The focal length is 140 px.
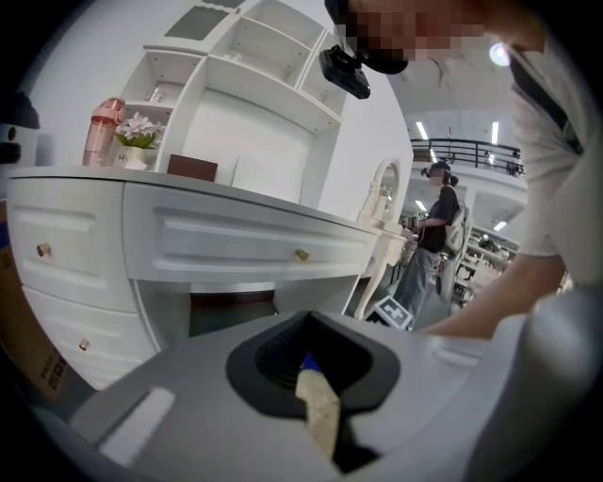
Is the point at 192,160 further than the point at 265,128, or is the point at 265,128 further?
the point at 265,128

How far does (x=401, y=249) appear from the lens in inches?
42.34

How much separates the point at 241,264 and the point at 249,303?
0.878 metres

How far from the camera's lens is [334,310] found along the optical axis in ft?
1.830

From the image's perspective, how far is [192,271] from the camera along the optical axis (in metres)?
0.187

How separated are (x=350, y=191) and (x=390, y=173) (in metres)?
0.881

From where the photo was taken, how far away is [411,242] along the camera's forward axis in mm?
1141

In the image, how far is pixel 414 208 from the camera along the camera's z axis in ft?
16.192

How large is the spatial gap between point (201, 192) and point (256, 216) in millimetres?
89

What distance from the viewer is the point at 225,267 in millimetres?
217

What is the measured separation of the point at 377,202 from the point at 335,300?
116.4 cm

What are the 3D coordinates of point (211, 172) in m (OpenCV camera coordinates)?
(-0.392, -0.281, 0.494)

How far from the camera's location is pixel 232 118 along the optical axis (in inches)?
21.43

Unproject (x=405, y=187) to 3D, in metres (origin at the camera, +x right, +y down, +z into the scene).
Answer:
(1.431, -0.752, 1.720)

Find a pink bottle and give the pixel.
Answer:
(101, 131)

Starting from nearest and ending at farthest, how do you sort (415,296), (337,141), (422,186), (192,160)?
(192,160)
(337,141)
(415,296)
(422,186)

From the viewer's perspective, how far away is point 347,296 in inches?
20.25

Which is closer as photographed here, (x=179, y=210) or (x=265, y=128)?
(x=179, y=210)

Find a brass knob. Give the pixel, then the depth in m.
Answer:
(302, 253), 0.275 m
